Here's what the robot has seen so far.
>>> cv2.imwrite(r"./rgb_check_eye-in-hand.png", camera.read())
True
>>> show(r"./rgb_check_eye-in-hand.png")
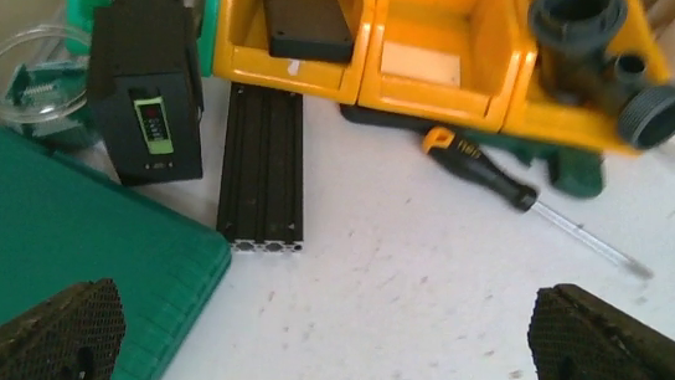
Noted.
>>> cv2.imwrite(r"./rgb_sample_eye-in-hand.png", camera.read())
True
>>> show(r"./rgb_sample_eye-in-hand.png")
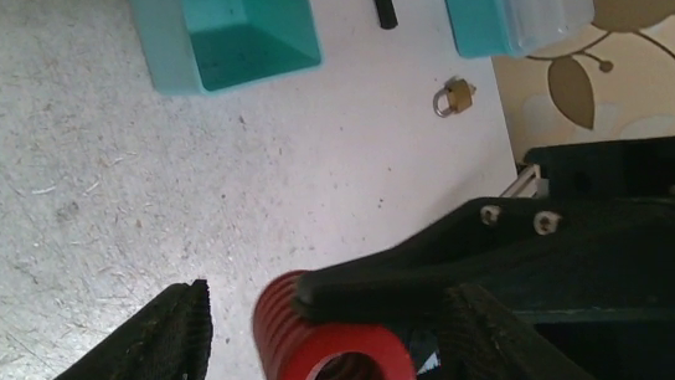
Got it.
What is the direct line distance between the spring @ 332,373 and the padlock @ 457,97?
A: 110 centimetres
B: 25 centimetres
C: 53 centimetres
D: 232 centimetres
C
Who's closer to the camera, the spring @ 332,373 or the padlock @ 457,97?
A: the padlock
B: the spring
B
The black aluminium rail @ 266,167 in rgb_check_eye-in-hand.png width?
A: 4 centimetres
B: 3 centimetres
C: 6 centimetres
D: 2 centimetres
C
